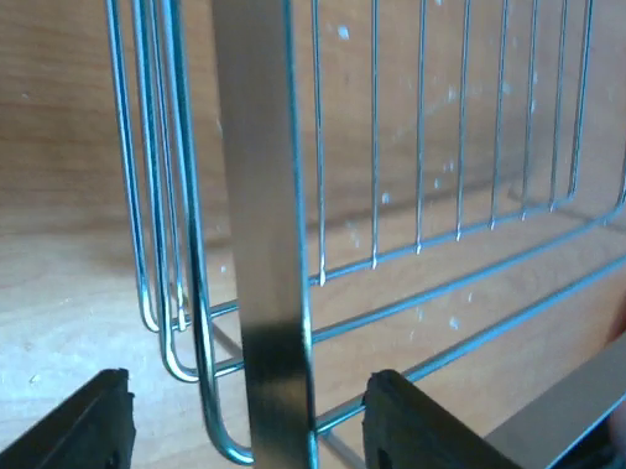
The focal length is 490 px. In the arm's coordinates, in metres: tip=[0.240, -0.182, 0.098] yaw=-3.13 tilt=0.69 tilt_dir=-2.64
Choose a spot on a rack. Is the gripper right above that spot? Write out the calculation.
Rack: at (531, 182)
Spot straight below the gripper: (101, 303)
Offset right in the picture ≈ 0.288 m
Offset up in the picture ≈ 0.032 m
Picture right, in the arm's axes = (cos(yaw), sin(yaw)) = (cos(-3.13), sin(-3.13)) = (-1.000, -0.012)
Picture up, in the arm's axes = (-sin(yaw), cos(yaw)) = (0.012, -1.000)
Move = offset right × picture right + offset up × picture up = 0.288 × (-1.000, -0.012) + 0.032 × (0.012, -1.000) = (-0.288, -0.035) m
Target = tip + move = (0.240, -0.182) + (-0.288, -0.035) = (-0.048, -0.217) m
Length of the move = √((-0.288)² + (-0.035)²) = 0.290 m
Lined up (within 0.02 m)? 0.290 ≥ 0.02, so no
